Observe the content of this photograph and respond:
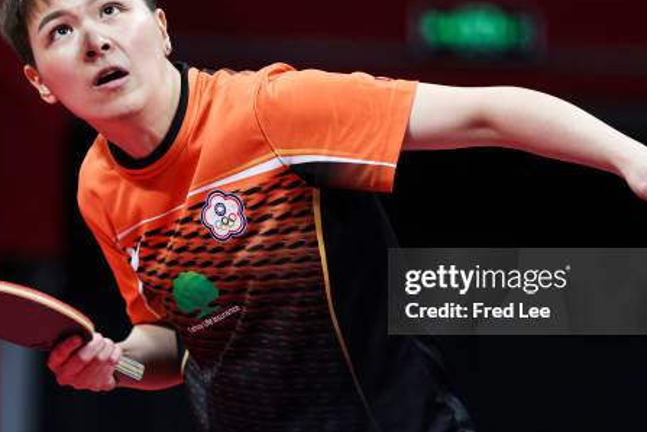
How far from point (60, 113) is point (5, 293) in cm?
656

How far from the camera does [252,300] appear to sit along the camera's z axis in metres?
4.73

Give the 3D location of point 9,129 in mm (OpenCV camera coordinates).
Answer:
(-1103, -302, 11001)

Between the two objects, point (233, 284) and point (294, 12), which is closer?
point (233, 284)

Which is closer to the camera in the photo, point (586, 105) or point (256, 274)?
point (256, 274)

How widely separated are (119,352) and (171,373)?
0.45m

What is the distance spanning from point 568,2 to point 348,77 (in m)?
7.35

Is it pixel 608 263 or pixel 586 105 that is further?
pixel 586 105

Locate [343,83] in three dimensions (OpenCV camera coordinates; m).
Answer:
(0.03, -0.20, 4.62)

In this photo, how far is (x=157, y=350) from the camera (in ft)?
16.9

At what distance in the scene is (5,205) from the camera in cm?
1108

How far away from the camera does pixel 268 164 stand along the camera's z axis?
467 cm

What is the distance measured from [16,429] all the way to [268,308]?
4796mm

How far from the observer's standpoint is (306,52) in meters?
11.8

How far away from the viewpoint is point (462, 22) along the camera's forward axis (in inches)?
455

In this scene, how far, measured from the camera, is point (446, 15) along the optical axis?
11.7m

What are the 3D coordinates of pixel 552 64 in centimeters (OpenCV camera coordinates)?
(86, -57, 1179)

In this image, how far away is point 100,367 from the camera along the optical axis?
4.73 metres

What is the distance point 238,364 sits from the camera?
15.8 feet

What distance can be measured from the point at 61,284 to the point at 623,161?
6.51 metres

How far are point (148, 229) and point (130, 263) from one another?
151mm
